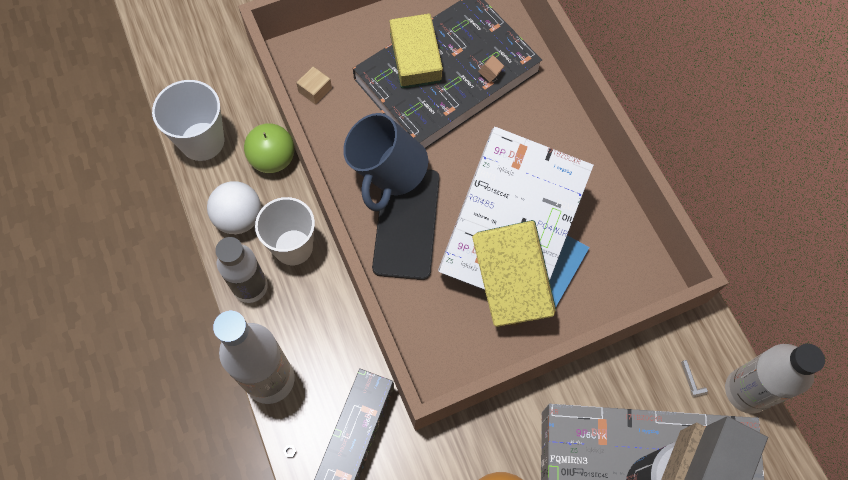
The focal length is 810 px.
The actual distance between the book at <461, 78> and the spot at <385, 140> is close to 5.6 inches.
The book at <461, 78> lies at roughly 43.3 inches from the camera.
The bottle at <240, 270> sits 36.2 inches from the camera.
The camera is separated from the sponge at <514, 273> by 37.1 inches.
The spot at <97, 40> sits 80.6 inches from the camera.
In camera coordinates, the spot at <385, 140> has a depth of 41.6 inches.
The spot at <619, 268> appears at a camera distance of 40.6 inches.
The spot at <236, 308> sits 39.6 inches from the camera.
